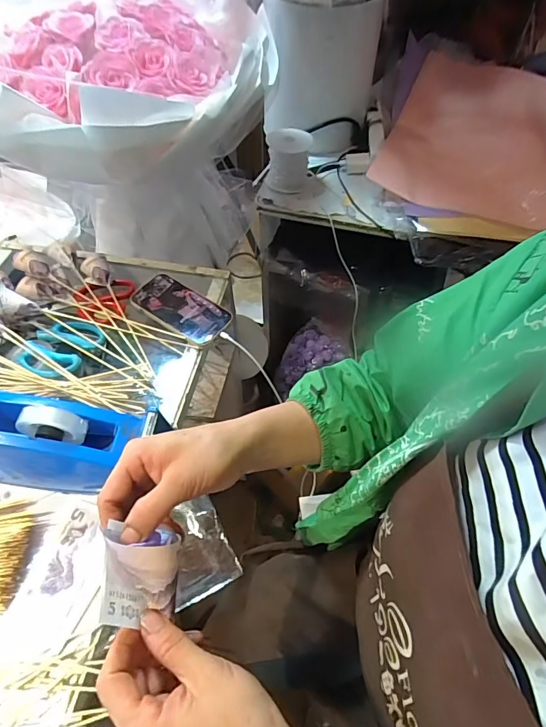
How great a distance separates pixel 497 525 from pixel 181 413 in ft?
1.276

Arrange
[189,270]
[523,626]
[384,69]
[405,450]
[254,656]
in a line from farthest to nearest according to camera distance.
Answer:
[384,69] → [189,270] → [254,656] → [405,450] → [523,626]

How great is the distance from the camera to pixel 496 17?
1130 millimetres

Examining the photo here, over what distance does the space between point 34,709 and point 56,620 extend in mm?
65

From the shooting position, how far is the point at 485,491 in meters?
0.239

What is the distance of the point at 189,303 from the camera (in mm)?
599

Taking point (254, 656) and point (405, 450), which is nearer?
point (405, 450)

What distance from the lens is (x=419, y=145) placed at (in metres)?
0.876

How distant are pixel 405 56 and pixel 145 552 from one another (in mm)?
1161

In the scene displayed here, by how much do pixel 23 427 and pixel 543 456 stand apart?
0.431 meters

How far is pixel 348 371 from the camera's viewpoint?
0.409m

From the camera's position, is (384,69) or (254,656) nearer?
(254,656)

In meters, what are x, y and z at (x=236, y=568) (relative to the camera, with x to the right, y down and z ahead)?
(-0.038, 0.209, 0.420)

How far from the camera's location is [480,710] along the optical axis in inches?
7.52

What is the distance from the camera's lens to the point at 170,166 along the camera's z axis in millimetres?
651

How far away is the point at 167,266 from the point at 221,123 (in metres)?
0.220

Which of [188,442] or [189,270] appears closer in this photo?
[188,442]

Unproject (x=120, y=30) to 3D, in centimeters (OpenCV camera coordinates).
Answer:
(-20.5, -44.7, 55.4)

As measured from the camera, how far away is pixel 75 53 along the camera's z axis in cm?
55.5

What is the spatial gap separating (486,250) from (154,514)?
0.674 m

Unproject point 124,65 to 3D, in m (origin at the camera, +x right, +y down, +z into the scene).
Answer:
(-0.191, -0.384, 0.531)

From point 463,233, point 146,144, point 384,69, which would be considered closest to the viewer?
point 146,144

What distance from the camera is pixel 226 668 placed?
0.254 meters
